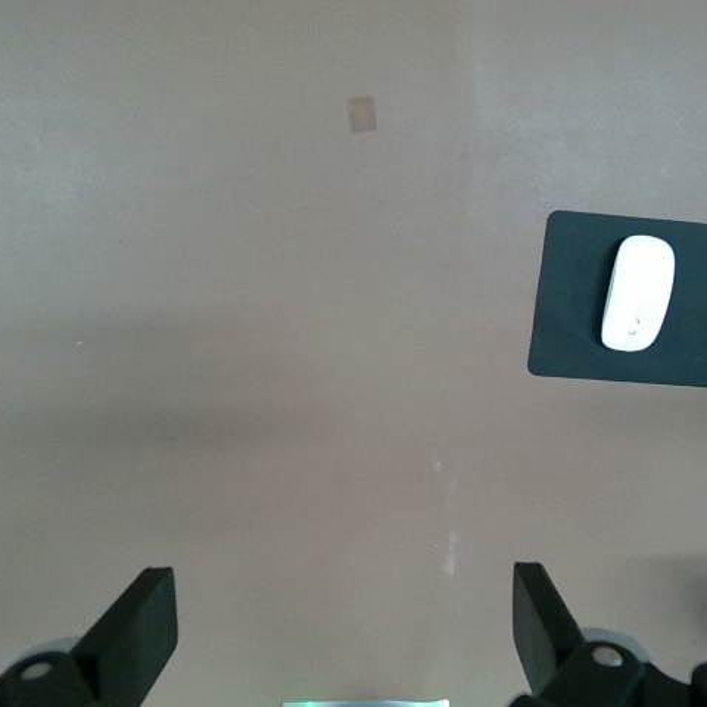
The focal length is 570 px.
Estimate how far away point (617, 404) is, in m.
0.585
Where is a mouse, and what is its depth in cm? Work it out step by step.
Pixel: (645, 264)
Edge pixels: (628, 351), (651, 235)
Size in the image = sqrt((651 - 628)^2 + (351 - 235)^2) = 118 px
Real size ≈ 11.0 cm
Distance from the camera = focal length * real size / size in the image = 570 * 11.0 / 118 = 53.1 cm
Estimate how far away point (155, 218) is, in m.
0.529
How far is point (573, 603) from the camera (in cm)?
63.6
